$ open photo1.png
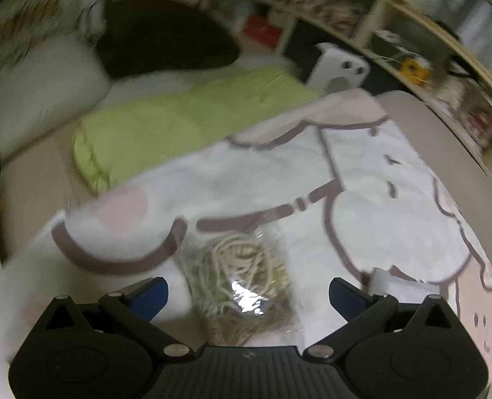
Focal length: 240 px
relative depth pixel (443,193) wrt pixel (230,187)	13.0 cm.
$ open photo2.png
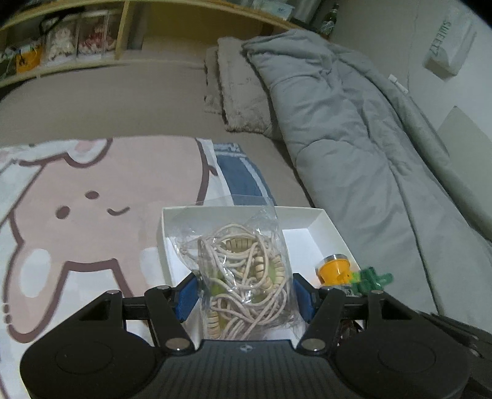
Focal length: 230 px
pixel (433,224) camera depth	30.5 cm.
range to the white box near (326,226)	37.0 cm.
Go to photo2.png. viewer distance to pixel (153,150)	35.7 cm.
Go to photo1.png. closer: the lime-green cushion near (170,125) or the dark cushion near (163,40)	The lime-green cushion.
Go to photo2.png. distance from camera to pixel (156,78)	58.7 cm.
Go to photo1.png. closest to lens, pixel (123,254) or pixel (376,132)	Pixel (123,254).
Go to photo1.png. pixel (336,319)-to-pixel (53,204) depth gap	20.3 cm.
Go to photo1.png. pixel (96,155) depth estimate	37.6 cm.
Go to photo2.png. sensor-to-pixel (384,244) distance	33.2 cm.
